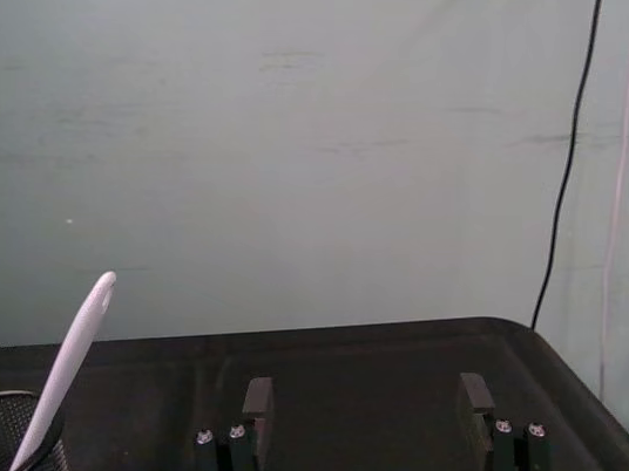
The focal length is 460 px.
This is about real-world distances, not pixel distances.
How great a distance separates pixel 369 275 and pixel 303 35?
418 mm

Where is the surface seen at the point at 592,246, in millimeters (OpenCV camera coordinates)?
(518, 21, 837)

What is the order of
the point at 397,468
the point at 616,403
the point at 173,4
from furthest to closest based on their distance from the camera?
the point at 616,403 > the point at 173,4 > the point at 397,468

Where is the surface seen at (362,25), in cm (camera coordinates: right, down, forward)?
(7.1, -31.5, 67.7)

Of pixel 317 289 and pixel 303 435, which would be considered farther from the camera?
pixel 317 289

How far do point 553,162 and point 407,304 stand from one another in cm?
35.8

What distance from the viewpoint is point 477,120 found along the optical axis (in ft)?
2.423

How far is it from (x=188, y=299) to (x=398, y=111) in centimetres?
48.3

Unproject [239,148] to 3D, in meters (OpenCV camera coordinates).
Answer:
(-0.118, -0.139, 0.737)

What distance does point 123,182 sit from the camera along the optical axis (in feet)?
2.453

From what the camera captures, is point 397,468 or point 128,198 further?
point 128,198

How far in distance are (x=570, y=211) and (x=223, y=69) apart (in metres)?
0.644

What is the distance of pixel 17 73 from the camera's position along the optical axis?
0.682m

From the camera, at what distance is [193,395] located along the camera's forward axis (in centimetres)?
41.6

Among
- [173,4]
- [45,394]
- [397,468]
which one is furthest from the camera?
[173,4]

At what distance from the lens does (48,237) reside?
0.774 m

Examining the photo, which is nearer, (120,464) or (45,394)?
(45,394)

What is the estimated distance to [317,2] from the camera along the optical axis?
26.11 inches

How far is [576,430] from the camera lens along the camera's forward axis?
1.184 ft

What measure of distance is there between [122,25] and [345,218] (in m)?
0.447

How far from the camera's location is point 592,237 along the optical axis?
0.830m

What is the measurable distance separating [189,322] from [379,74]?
540mm

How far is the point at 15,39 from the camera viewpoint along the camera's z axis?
0.665 metres
